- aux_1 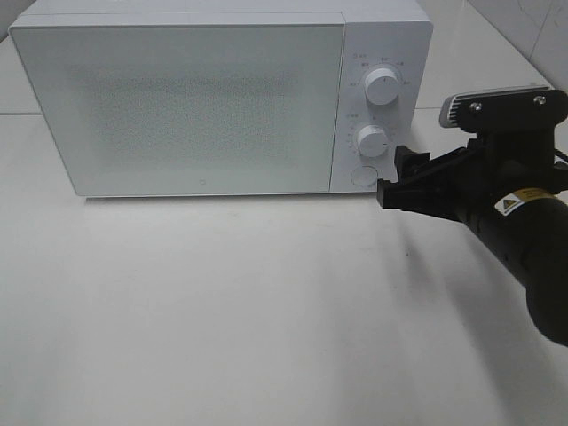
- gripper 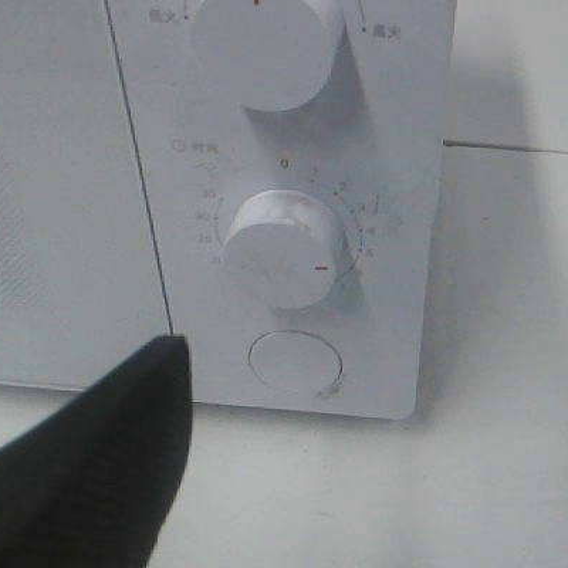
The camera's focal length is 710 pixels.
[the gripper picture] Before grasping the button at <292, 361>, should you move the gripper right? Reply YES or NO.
NO
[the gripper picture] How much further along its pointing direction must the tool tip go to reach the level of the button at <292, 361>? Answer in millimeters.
129
